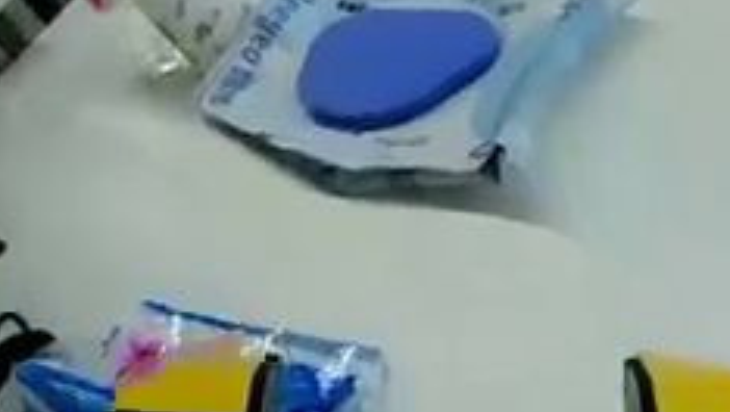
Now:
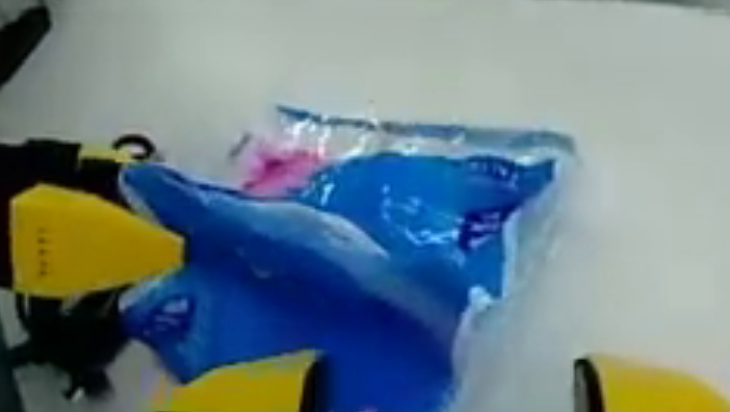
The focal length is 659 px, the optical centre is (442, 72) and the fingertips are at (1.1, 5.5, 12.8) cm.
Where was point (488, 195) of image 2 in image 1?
[309, 397]
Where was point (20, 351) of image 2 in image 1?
out of view
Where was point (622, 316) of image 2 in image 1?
out of view
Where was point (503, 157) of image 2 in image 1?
[319, 367]
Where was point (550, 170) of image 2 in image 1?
[352, 383]
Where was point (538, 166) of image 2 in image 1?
[343, 380]
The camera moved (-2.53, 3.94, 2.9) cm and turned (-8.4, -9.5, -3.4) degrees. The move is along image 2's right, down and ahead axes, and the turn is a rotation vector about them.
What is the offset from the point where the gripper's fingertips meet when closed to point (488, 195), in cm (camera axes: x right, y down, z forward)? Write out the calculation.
Same point in image 1: (309, 397)
Lens distortion: too large to triangulate
Depth ≈ 15.9 cm
Right of the camera = (x - centre x) · depth / focal length = (488 - 442) · 15.9 / 659 = 1.1 cm
Down from the camera = (y - centre y) · depth / focal length = (195 - 72) · 15.9 / 659 = 3.0 cm
From the fingertips = (right, down, depth) - fingertips = (1.1, 3.0, 15.9) - (1.1, 5.5, 12.8) = (0.0, -2.5, 3.1) cm
Between the fingers? no
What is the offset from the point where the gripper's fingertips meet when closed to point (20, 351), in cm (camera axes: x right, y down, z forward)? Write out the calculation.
Same point in image 1: out of view, so can't triangulate
Depth ≈ 20.6 cm
Right of the camera ≈ -16.9 cm
Down from the camera ≈ 11.1 cm
From the fingertips = (right, down, depth) - fingertips = (-16.9, 11.1, 20.6) - (1.1, 5.5, 12.8) = (-18.0, 5.6, 7.8) cm
Between the fingers? no
